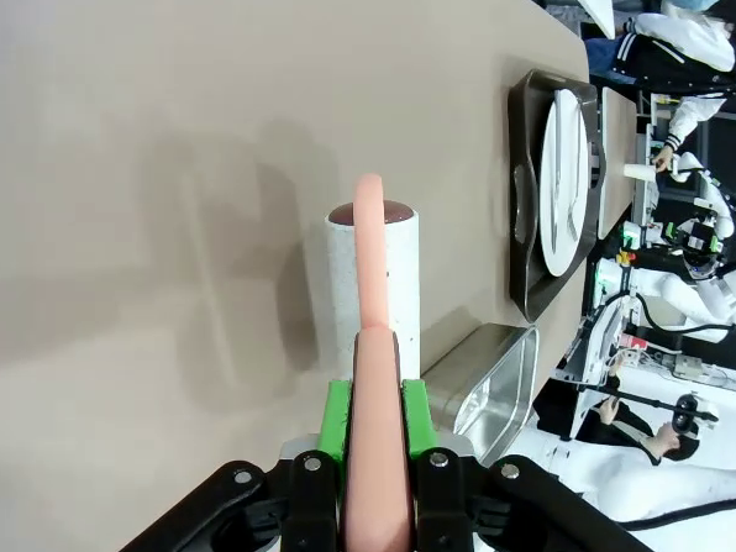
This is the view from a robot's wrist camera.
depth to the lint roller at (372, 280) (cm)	16.7
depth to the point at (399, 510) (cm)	9.7
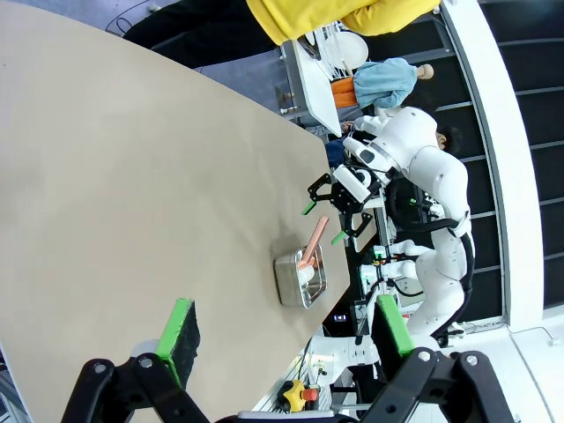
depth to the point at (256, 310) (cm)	55.9
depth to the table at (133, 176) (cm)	35.6
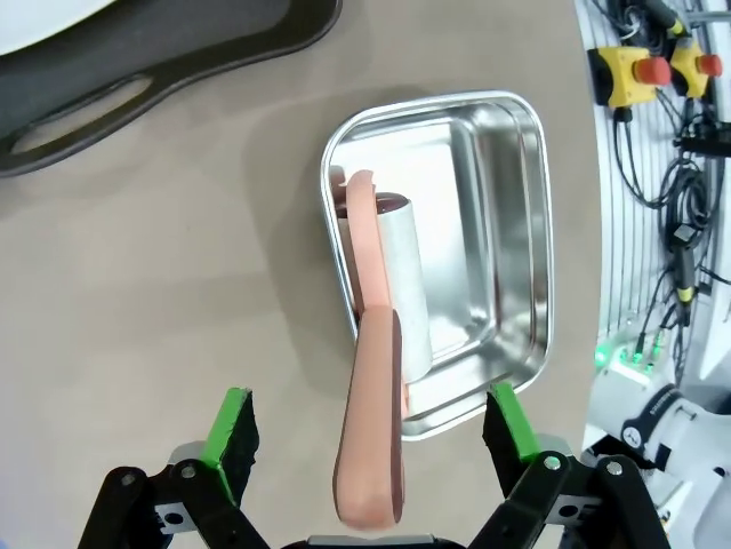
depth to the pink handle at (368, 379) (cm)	13.8
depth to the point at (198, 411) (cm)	24.0
